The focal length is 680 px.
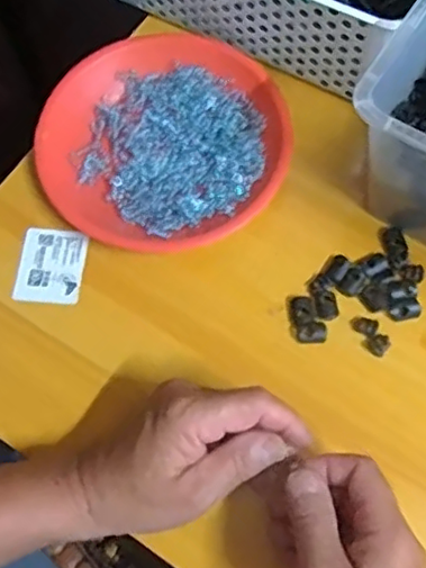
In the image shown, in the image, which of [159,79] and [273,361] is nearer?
[273,361]

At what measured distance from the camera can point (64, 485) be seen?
1.320 feet

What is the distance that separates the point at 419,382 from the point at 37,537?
26.7 cm

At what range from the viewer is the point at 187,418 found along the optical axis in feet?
1.286

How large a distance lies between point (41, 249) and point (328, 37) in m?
0.269

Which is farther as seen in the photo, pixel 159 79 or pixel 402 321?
pixel 159 79

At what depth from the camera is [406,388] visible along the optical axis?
479 millimetres

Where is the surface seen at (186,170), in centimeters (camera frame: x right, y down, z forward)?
(-2.1, -8.9, 52.0)

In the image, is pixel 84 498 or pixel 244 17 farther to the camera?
pixel 244 17

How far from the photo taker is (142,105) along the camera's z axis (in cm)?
54.7

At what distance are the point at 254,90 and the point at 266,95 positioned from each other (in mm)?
17

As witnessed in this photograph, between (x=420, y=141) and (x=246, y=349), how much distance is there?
0.191m

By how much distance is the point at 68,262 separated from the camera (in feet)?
1.682

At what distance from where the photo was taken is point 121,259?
0.509m

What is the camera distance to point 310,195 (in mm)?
550

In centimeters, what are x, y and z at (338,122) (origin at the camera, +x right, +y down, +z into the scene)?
(10.4, -13.4, 55.4)

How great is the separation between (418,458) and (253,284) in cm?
16.3

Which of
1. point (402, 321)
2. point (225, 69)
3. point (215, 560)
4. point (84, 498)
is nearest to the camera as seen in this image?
point (84, 498)

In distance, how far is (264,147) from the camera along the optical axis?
0.515 m

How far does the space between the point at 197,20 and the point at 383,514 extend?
16.05 inches

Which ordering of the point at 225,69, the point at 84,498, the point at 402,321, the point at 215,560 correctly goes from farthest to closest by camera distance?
the point at 225,69, the point at 402,321, the point at 215,560, the point at 84,498

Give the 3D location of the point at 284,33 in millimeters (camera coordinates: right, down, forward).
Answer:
(56, -196, 517)

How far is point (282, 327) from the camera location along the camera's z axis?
1.620 feet
